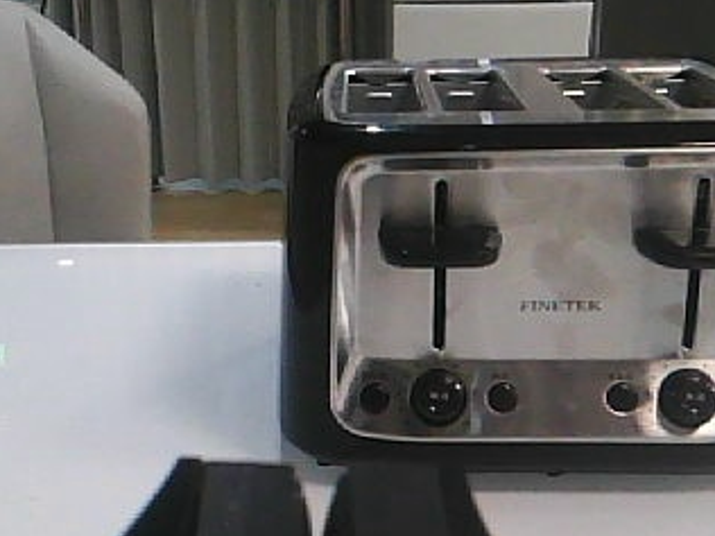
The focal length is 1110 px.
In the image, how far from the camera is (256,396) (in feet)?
2.08

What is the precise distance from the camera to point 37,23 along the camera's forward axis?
5.300 ft

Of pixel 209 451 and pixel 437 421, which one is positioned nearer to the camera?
pixel 437 421

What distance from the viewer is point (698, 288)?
1.644 ft

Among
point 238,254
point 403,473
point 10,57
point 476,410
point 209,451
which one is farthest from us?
point 10,57

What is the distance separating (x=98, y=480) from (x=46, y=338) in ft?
0.67

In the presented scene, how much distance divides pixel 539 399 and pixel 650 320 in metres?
0.06

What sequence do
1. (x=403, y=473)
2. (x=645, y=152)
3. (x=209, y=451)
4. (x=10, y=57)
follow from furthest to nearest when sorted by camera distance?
(x=10, y=57), (x=209, y=451), (x=645, y=152), (x=403, y=473)

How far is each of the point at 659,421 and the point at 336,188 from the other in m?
0.18

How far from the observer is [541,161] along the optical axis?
48.8 centimetres

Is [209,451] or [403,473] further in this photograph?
[209,451]

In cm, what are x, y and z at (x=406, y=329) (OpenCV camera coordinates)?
(2.2, 2.8, 51.3)

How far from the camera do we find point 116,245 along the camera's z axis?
3.020ft

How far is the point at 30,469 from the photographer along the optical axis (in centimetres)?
55.1

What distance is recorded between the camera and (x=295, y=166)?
1.667 feet

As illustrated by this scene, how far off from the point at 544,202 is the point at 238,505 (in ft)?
1.32

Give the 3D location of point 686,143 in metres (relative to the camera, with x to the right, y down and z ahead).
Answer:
(0.142, -0.053, 0.486)

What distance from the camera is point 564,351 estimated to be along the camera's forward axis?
51.6cm

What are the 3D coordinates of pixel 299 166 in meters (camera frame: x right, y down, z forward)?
(-0.026, -0.046, 0.504)

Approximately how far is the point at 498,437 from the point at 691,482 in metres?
0.10

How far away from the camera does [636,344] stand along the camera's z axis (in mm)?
514

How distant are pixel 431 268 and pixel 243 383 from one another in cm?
20.9

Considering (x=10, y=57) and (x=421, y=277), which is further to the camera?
(x=10, y=57)
